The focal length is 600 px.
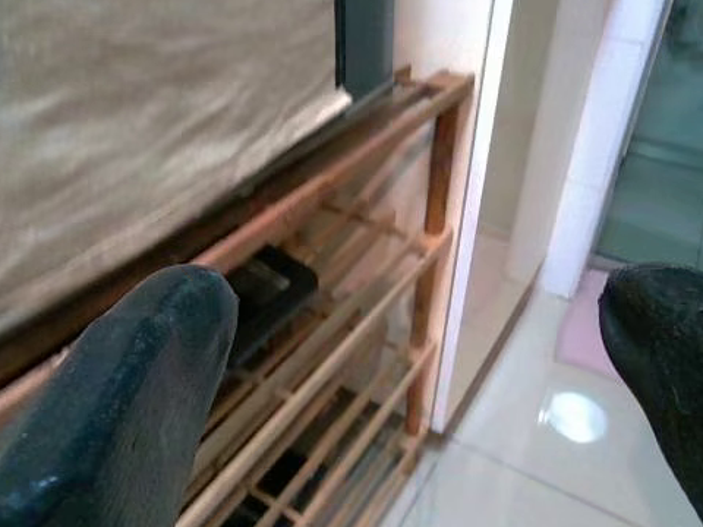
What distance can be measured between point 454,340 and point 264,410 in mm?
376

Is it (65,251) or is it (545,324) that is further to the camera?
(545,324)

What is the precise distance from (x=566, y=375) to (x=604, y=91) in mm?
512

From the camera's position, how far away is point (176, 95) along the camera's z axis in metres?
0.282

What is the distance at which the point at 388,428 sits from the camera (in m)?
0.909

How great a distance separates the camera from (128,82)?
0.841 feet

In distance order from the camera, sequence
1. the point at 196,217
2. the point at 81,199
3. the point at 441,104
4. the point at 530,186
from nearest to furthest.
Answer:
1. the point at 81,199
2. the point at 196,217
3. the point at 441,104
4. the point at 530,186

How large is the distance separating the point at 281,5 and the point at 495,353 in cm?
86.7

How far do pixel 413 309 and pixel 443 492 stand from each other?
0.333 m

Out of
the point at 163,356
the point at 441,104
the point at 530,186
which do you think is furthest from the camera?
the point at 530,186

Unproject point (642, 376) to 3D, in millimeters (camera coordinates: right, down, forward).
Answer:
(44, 17, 89)

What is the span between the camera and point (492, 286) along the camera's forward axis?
869 millimetres

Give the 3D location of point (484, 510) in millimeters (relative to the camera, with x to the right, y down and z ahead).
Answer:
(200, 371, 890)

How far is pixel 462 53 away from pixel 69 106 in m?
0.440

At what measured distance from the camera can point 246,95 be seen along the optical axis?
1.067 ft

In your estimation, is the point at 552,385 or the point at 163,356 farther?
the point at 552,385

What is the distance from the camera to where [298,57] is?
1.165ft

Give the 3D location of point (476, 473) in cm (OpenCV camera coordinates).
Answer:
(19.8, 33.0, 93.0)

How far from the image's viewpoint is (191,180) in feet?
1.006

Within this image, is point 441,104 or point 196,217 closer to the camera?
point 196,217

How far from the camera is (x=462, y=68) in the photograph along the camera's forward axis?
1.937 feet

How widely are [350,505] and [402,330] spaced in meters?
0.287

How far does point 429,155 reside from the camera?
641mm
